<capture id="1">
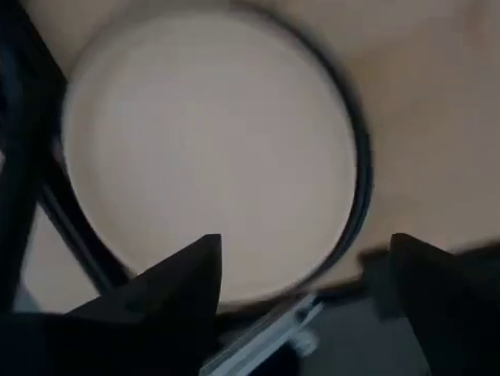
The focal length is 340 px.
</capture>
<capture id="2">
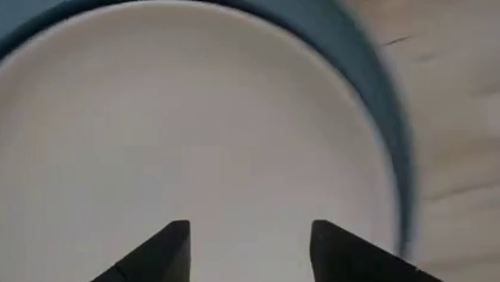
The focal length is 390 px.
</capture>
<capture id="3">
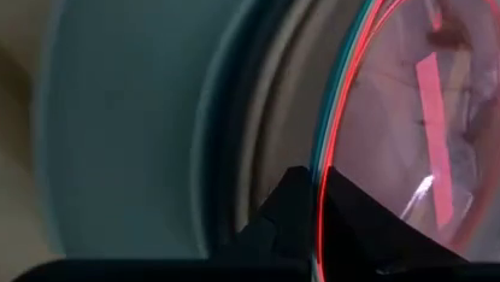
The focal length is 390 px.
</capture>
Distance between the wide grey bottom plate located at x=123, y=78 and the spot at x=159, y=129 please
2.0 centimeters
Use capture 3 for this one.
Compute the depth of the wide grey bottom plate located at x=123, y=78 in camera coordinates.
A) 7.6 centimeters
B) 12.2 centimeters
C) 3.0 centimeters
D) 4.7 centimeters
B
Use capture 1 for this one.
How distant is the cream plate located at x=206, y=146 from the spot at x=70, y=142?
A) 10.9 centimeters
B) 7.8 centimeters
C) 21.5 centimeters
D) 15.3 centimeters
A
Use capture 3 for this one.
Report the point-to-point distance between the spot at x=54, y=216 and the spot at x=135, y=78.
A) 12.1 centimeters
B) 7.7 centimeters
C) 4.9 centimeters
C
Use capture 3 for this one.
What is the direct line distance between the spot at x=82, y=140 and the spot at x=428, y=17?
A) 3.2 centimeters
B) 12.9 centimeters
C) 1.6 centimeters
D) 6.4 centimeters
B
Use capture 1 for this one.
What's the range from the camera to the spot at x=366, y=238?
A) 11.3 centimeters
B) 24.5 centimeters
B
